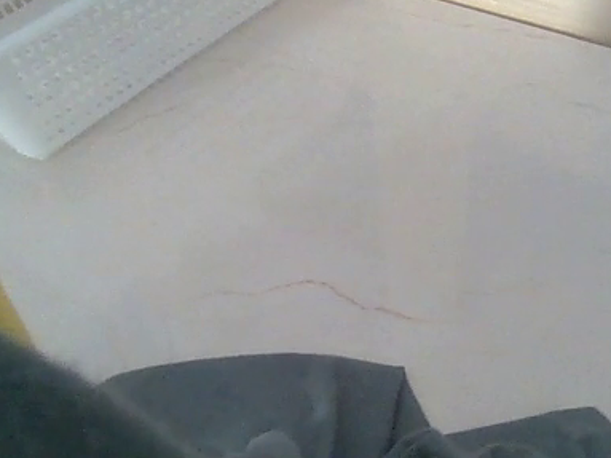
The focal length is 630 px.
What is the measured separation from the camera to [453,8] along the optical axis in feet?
1.738

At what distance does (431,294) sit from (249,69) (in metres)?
0.262

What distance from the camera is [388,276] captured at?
35.3 cm

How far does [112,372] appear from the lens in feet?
1.097

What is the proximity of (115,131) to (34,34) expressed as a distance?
0.354 feet

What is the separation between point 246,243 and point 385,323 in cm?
10.4

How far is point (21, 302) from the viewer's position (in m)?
0.379

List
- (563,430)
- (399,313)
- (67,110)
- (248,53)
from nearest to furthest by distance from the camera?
(563,430) < (399,313) < (67,110) < (248,53)

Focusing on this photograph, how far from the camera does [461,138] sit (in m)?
0.422

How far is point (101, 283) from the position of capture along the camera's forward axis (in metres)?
0.381

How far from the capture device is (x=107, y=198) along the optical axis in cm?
43.2

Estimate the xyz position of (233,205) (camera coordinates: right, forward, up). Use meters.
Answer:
(-0.046, 0.410, 0.015)

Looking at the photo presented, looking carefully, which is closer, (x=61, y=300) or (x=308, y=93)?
(x=61, y=300)

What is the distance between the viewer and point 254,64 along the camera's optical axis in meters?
0.517

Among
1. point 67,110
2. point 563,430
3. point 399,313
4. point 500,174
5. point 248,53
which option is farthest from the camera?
point 248,53

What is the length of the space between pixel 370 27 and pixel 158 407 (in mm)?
359

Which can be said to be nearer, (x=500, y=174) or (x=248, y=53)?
(x=500, y=174)

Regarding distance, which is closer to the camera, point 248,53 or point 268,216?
point 268,216

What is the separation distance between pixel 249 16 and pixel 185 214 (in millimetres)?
224

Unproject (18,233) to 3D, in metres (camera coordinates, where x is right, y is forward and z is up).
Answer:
(-0.192, 0.420, -0.004)

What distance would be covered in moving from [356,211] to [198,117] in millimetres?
160

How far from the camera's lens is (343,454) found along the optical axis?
26.7 cm

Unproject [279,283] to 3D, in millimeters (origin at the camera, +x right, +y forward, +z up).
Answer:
(-15, 361, -32)
